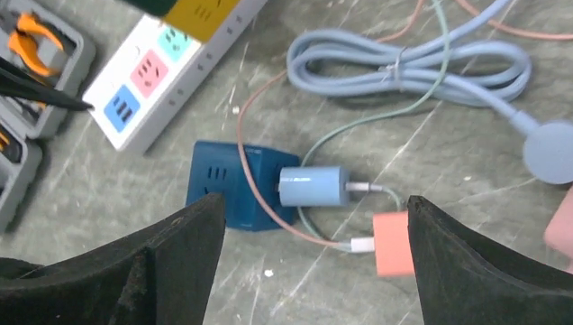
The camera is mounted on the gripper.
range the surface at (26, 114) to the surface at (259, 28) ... 28.6 cm.
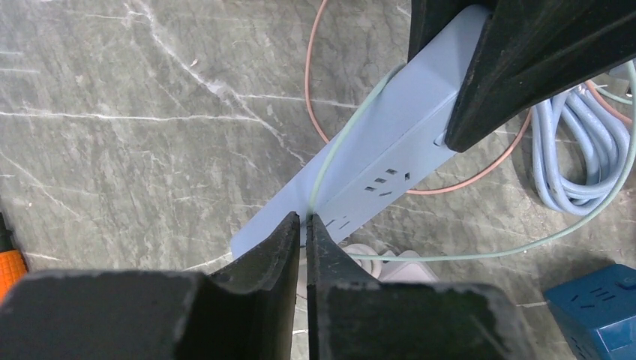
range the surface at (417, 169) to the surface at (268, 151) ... 16.7 cm.
